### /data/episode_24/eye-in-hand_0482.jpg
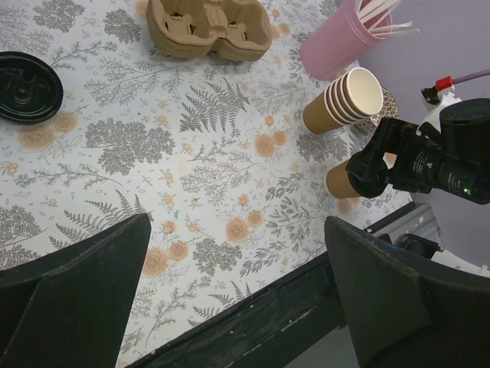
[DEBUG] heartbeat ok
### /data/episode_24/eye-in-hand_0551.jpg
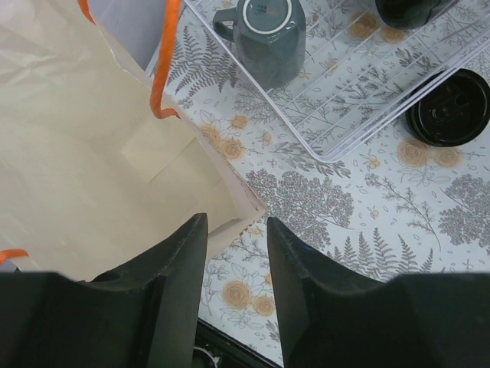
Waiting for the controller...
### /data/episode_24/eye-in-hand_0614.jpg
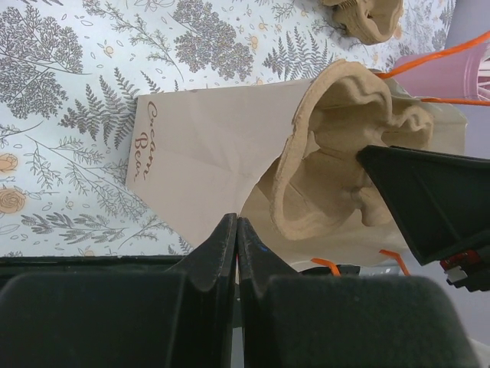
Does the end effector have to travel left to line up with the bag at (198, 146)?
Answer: Yes.
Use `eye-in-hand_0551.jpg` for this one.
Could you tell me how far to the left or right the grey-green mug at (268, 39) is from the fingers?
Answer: Seen from the wrist camera, the grey-green mug at (268, 39) is offset from the fingertips by 28 mm right.
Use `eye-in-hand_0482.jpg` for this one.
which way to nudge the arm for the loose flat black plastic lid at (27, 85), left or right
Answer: To bring the tool in line with the loose flat black plastic lid at (27, 85), nudge it left.
